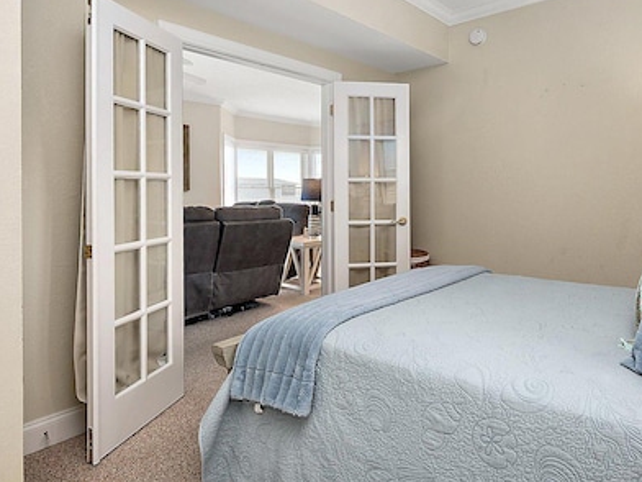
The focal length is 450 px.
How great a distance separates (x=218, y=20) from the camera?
2.86 m

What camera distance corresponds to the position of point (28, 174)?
7.11 feet

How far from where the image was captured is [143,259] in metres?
2.32

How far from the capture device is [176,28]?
2653 mm

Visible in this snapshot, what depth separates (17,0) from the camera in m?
1.51

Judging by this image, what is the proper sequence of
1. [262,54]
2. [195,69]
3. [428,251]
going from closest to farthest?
[262,54] → [428,251] → [195,69]

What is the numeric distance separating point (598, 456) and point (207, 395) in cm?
221

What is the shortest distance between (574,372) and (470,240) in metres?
2.69

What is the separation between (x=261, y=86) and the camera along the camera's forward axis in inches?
247

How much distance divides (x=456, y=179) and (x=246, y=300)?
7.45 feet

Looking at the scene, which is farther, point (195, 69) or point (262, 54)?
point (195, 69)

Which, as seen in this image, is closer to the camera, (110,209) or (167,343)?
(110,209)

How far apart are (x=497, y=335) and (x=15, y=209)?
1.52 m

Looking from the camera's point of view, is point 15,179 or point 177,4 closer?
point 15,179

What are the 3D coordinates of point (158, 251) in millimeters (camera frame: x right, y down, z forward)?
(-806, 49, 2464)

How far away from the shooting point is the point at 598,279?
9.50 feet

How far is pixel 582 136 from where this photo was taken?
292cm

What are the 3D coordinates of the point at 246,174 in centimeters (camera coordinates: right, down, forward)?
(-125, -118, 819)

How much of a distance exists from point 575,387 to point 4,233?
1.65 m

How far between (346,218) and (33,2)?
220 centimetres

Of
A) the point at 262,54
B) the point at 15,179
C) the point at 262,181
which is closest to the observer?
the point at 15,179

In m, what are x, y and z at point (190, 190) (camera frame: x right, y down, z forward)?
(-1.91, -0.77, 7.24)

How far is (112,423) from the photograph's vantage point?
2149mm
